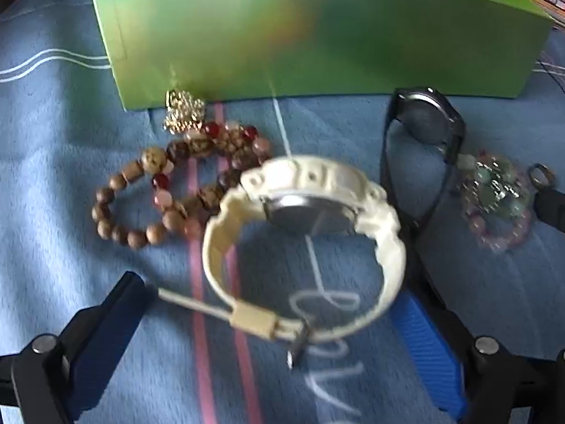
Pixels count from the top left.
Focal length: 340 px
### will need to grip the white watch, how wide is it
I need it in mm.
I'd estimate 64 mm.

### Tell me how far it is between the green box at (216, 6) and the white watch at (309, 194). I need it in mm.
I'd say 93 mm.

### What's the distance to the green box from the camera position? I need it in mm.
I'd estimate 135 mm.

